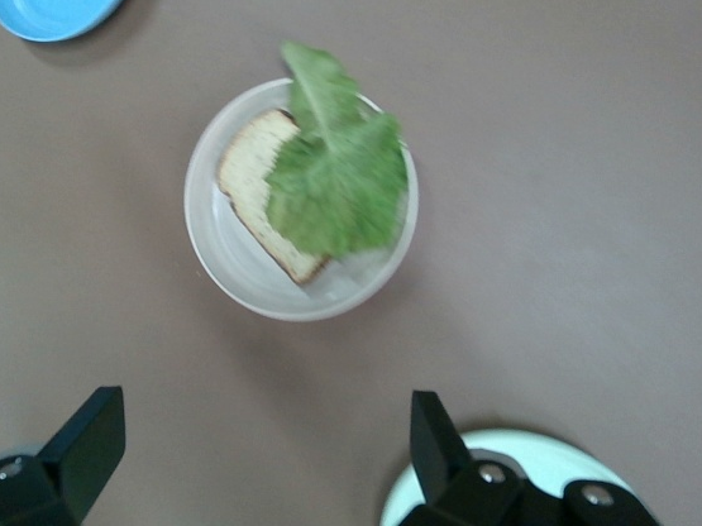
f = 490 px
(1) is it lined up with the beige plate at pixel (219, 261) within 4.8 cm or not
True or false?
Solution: false
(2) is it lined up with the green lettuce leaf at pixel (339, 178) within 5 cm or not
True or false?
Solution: false
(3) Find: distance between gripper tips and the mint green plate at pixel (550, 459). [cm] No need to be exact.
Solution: Close to 28 cm.
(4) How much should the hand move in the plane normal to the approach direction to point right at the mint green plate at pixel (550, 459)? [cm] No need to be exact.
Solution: Move the gripper 19 cm right and 13 cm down.
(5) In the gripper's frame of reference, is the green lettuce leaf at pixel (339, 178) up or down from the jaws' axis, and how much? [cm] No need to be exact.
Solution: Move 7 cm up.
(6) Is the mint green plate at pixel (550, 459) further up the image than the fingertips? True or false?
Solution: False.
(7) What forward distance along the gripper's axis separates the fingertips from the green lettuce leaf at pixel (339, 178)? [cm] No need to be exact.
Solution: 19 cm more.
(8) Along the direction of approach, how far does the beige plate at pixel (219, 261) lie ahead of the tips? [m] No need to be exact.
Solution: It's 0.26 m.
